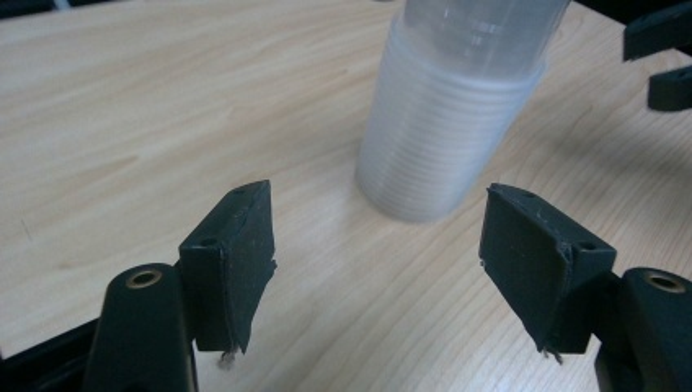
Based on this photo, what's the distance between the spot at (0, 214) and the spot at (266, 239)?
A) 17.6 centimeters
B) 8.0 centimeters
A
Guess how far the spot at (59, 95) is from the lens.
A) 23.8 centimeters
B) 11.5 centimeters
A
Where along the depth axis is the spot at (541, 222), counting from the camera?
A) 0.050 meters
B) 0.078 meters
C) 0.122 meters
B
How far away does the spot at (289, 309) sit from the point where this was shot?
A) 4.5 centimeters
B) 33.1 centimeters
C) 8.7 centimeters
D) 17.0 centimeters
D
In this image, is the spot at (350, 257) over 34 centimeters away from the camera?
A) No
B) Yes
A
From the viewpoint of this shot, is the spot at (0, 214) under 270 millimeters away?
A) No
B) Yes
B
